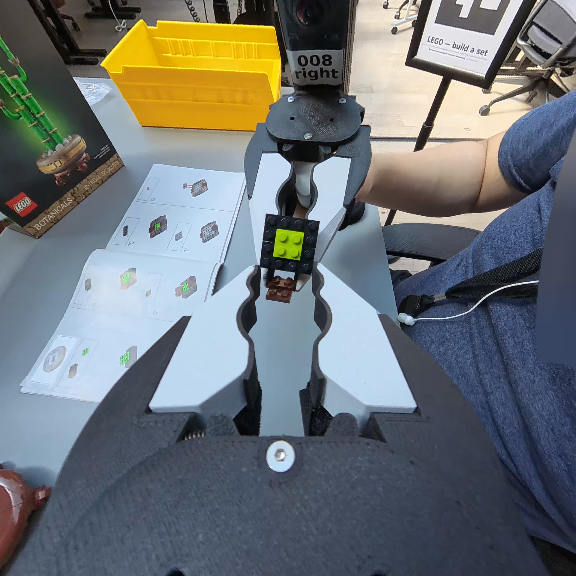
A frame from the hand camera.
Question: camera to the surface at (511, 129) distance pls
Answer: It's about 0.289 metres away.

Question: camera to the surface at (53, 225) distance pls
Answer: It's about 0.371 metres away.

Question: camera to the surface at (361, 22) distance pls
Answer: It's about 2.835 metres away.

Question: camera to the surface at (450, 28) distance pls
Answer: It's about 0.595 metres away.

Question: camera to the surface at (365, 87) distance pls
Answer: It's about 2.111 metres away.

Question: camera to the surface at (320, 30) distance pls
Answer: It's about 0.145 metres away.

